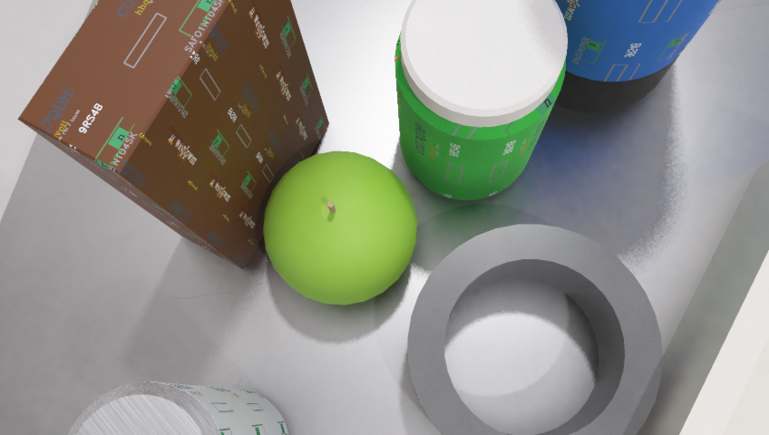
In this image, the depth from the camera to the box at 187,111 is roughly 24.8 cm.
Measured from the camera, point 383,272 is 33.6 cm away.
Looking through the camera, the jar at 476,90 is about 28.2 cm away.
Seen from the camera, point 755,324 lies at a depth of 29.8 cm.
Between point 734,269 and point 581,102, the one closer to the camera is point 734,269.
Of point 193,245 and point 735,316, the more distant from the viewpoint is point 193,245.
